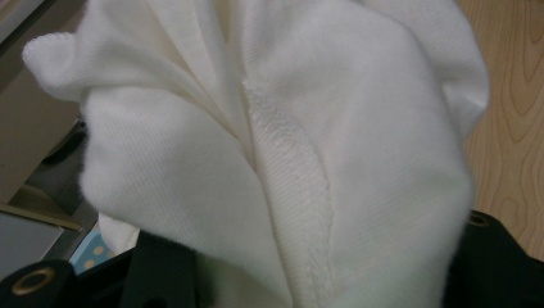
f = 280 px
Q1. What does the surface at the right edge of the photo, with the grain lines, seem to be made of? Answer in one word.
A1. Wood

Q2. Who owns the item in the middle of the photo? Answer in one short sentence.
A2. The photo can't tell me who owns it.

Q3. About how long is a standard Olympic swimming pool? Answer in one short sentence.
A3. An Olympic swimming pool is 50 metres long.

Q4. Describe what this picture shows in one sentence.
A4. A bunched-up white cloth with a stitched seam fills most of the view, with black gripper parts at the lower corners and a light wood-grain surface on the right.

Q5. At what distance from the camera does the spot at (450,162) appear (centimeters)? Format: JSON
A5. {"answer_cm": 6.1}

